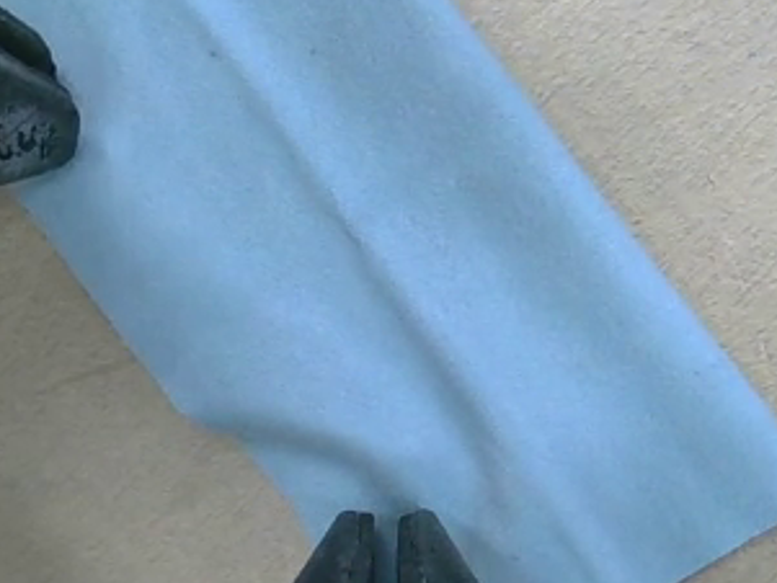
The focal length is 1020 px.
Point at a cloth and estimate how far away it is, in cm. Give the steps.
Position in the image: (403, 285)
Edges: (163, 386), (531, 103)
Span in pixels = √((531 - 163)² + (386 - 103)²) = 464 px
Physical span ≈ 6.9 cm
Depth = focal length × physical span / span in pixels = 1020 × 6.9 / 464 = 15.2 cm
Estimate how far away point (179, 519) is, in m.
0.161
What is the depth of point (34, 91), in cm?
13.3
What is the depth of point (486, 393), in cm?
14.8
